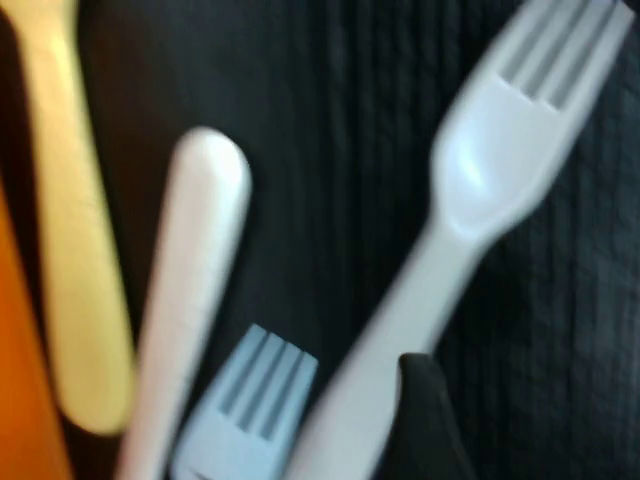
**Is a yellow handle visible? (Y/N)**
Y

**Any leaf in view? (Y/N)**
N

**Quick one: depth of the grey fork @ 480,169? Tell me briefly. Not visible? Then just say 'null'.**
About 16.1 cm from the camera.

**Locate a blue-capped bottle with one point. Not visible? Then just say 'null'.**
null

